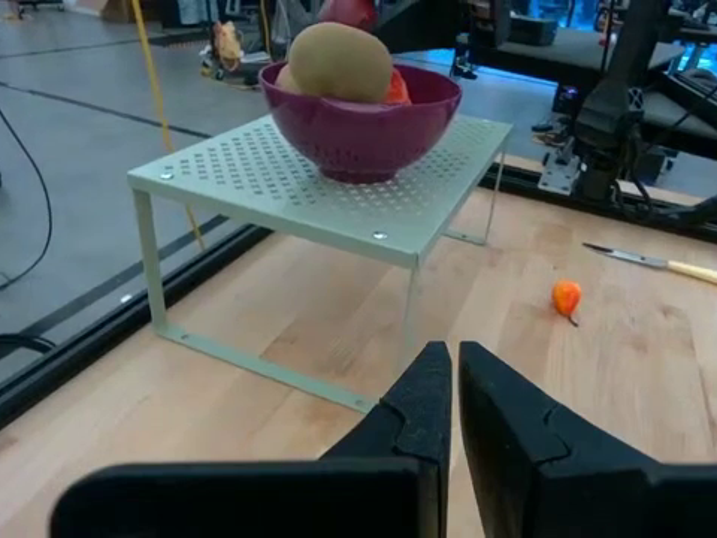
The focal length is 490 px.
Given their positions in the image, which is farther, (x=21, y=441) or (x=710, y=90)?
(x=710, y=90)

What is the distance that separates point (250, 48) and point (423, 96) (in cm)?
461.9

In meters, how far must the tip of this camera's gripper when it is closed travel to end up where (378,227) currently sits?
0.218

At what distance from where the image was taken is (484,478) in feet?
0.266

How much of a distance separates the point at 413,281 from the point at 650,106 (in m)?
0.978

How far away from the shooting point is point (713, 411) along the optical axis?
38.8 cm

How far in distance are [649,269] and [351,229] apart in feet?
1.494

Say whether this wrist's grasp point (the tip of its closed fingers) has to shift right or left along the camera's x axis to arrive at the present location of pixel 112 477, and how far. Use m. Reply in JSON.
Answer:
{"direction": "left", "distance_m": 0.039}

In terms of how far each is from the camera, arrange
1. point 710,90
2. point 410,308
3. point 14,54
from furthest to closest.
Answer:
1. point 14,54
2. point 710,90
3. point 410,308

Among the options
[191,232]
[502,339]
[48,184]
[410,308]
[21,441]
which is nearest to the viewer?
[410,308]

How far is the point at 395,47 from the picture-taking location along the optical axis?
1.178ft

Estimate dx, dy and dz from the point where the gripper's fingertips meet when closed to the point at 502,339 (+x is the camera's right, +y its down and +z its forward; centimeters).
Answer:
(12.0, 4.9, 35.1)

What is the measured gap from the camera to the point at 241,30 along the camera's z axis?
460.7 cm

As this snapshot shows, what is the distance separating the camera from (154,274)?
1.389ft

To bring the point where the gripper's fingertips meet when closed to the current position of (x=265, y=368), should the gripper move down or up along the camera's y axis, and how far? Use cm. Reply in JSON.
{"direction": "down", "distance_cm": 6.4}

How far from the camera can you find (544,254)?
0.595 metres

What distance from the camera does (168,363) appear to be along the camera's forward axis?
1.377 ft

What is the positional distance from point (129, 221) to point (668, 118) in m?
2.116

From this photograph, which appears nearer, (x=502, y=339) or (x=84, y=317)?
(x=502, y=339)

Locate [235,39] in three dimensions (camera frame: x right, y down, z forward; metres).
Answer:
(-1.022, -1.925, 4.177)

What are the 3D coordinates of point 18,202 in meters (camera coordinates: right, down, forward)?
(-1.535, -0.301, 2.342)

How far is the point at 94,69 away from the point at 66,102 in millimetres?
902

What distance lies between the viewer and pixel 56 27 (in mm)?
5424

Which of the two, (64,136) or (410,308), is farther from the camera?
(64,136)

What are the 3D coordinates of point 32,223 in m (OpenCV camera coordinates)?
(-1.388, -0.194, 2.198)

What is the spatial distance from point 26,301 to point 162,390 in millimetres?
1689

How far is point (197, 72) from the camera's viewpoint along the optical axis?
443.7 cm
